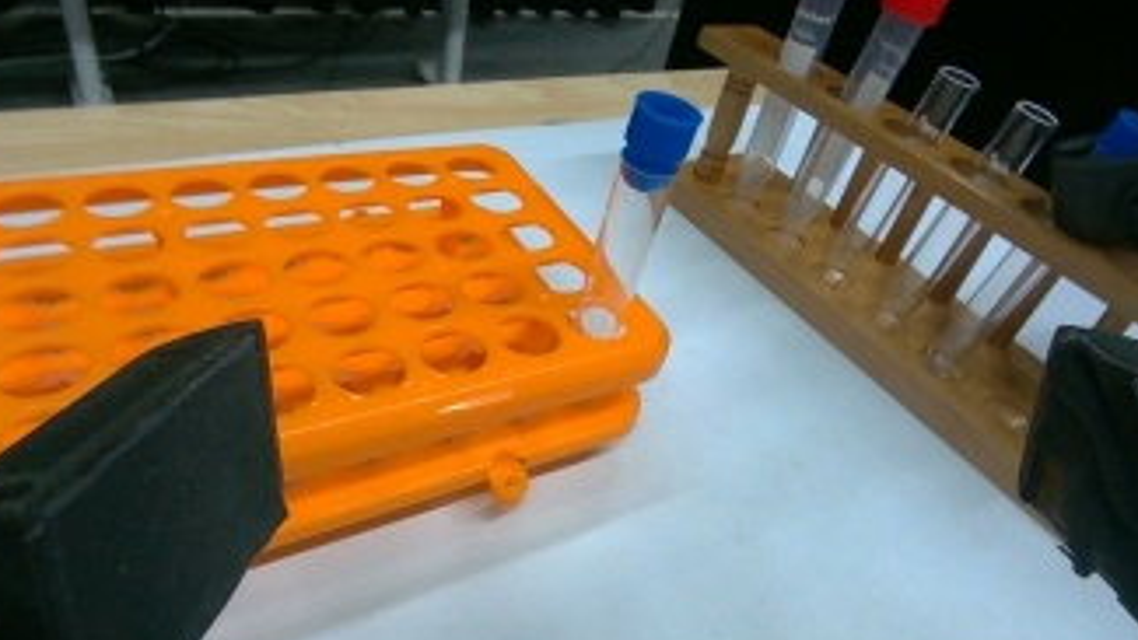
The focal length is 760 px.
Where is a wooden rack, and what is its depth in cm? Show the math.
Pixel: (978, 407)
Endpoints: (888, 386), (1007, 180)
Span in pixels = √((1007 - 888)² + (386 - 180)²) = 238 px
Real span ≈ 8.7 cm
Depth = focal length · real span / span in pixels = 760 · 8.7 / 238 = 27.8 cm
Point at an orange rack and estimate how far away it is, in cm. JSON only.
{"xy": [400, 257], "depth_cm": 22.9}
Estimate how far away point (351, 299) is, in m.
0.208
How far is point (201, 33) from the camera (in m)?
1.840
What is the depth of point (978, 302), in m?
0.288
